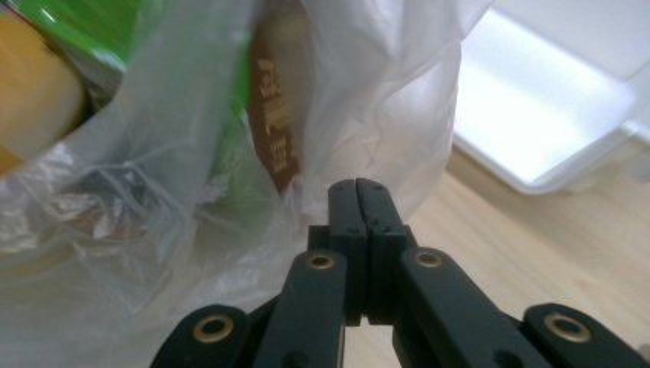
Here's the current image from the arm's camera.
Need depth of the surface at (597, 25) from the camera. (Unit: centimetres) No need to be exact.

Looks like 30 centimetres.

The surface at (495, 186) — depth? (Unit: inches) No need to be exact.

About 9 inches from the camera.

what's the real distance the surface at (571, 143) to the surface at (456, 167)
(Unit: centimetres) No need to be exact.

Estimated: 10 centimetres.

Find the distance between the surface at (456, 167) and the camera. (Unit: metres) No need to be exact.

The surface at (456, 167) sits about 0.24 metres away.

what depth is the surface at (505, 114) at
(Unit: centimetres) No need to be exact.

I'd say 27 centimetres.

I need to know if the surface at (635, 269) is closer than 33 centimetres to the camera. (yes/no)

Yes

